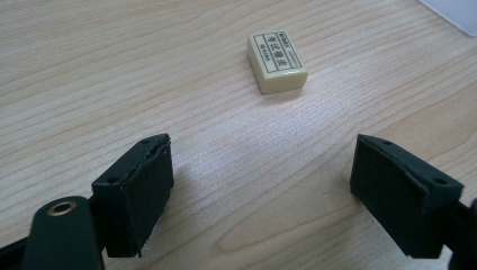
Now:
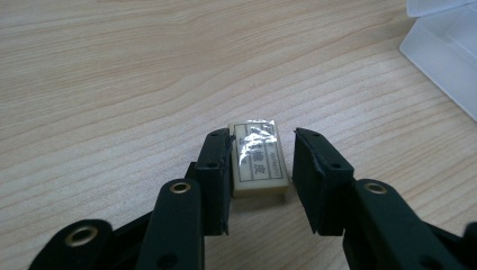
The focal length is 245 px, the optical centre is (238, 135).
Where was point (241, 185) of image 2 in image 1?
[269, 75]
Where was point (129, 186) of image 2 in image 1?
[173, 91]
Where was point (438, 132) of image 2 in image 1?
[431, 40]
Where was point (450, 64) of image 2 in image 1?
out of view
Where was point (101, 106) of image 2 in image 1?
[137, 36]
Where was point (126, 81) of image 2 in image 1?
[155, 17]
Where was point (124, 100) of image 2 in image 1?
[156, 31]
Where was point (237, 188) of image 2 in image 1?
[267, 77]
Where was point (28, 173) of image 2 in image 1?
[84, 87]
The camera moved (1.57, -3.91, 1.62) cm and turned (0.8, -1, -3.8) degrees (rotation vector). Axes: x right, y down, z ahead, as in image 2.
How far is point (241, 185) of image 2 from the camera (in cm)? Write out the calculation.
Same point in image 1: (269, 75)
Lens distortion: small
With the camera's turn undone = (269, 75) rotated by (-0.8, 1, 3.8) degrees = (277, 81)
Parallax in y = 81 − 185 = -104 px
Pixels from centre = 81 − 135 = -54 px
Depth = (focal length × move down − pixels from centre × move ahead) ÷ parallax = (245 × (-3.91) − (-54) × 1.62) ÷ (-104) = (-957.95 − (-87.48)) ÷ (-104) = -870.47 ÷ (-104) = 8.4 cm
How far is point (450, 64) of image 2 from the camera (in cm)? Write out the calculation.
Same point in image 1: out of view, so can't triangulate
Depth ≈ 13.1 cm
